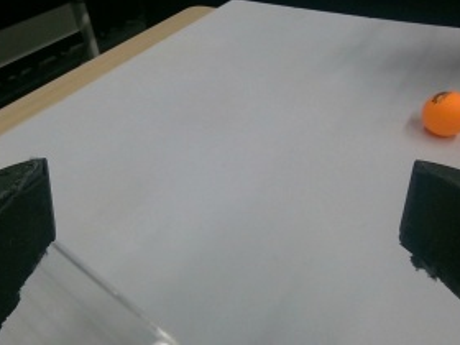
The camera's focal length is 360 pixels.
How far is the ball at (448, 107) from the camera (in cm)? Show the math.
Real size ≈ 4.1 cm
Endpoints: (448, 91), (448, 137)
Size in the image = 137 − 91 = 46 px
Depth = focal length × real size / size in the image = 360 × 4.1 / 46 = 32.1 cm
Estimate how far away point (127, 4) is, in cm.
209.3
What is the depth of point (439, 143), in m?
0.325
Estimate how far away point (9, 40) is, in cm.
169.0
